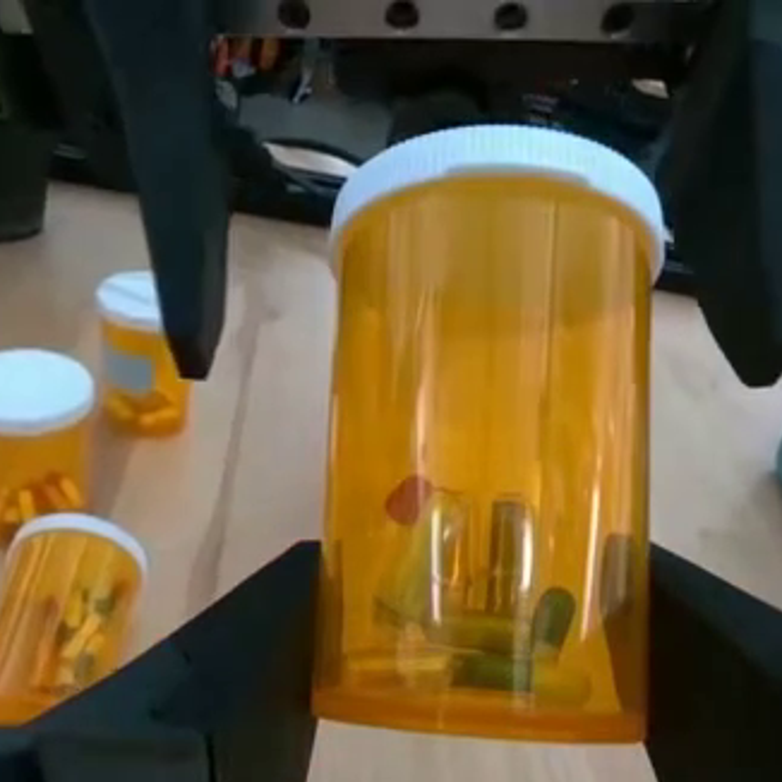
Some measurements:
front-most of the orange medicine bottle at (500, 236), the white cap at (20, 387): The orange medicine bottle.
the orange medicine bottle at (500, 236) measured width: 3.7 cm.
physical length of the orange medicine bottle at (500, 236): 6.6 cm.
